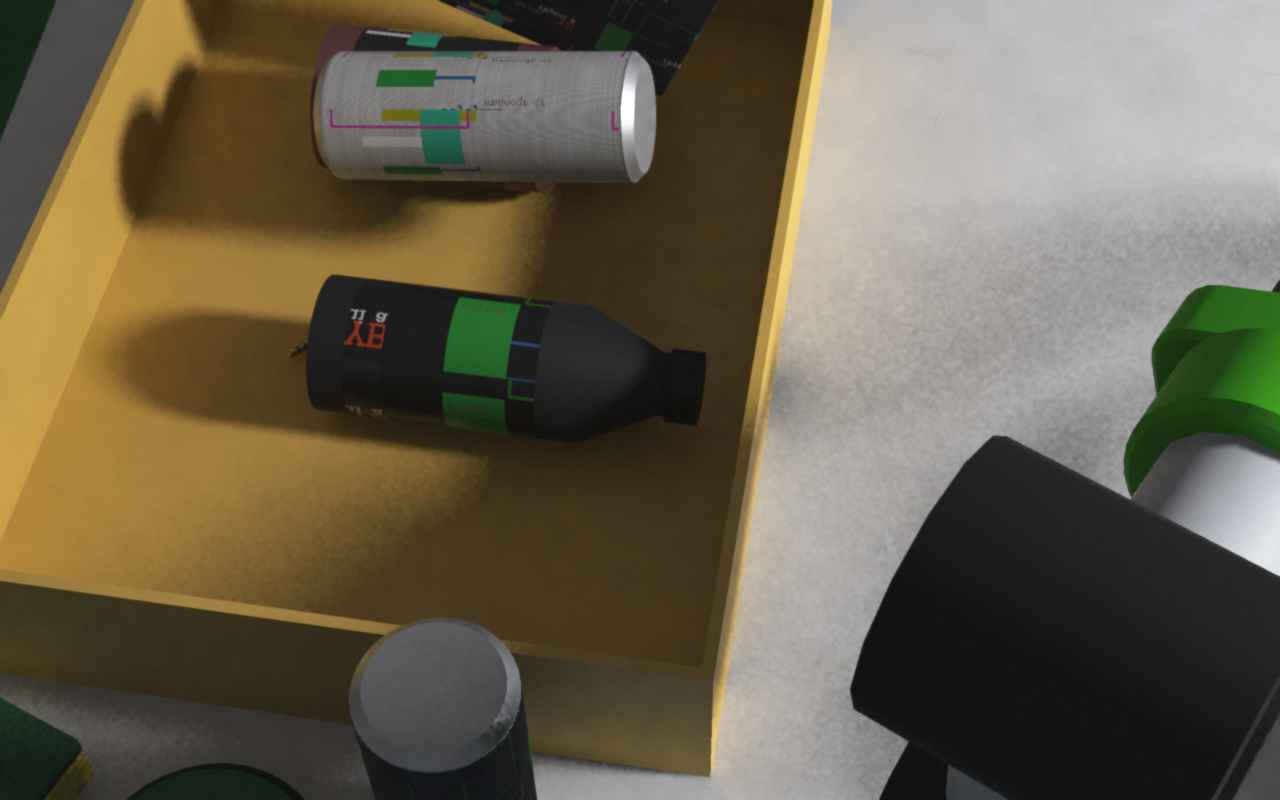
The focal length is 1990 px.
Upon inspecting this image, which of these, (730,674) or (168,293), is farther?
(168,293)

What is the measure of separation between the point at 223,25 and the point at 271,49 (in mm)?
31

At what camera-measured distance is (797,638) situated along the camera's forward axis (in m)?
0.769

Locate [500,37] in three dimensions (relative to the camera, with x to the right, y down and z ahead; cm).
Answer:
(-6.7, -17.5, 96.2)

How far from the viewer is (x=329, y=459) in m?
0.818

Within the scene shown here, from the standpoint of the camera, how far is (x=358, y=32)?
34.46 inches

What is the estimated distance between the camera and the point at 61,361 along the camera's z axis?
2.740 ft

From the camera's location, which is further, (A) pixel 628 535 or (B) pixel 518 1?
(B) pixel 518 1

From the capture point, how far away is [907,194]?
0.902 metres

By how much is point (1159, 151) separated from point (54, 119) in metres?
0.516

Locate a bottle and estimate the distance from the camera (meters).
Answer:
(490,362), 0.782 meters

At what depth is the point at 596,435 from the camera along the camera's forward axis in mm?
801

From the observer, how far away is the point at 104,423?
83.1cm

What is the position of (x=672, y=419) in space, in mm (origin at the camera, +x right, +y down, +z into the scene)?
(13, 8, 795)

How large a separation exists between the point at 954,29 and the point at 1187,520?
46.4 cm

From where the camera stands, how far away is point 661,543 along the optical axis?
79.1cm

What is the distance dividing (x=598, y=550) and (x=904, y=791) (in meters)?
0.278

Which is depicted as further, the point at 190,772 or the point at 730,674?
the point at 730,674
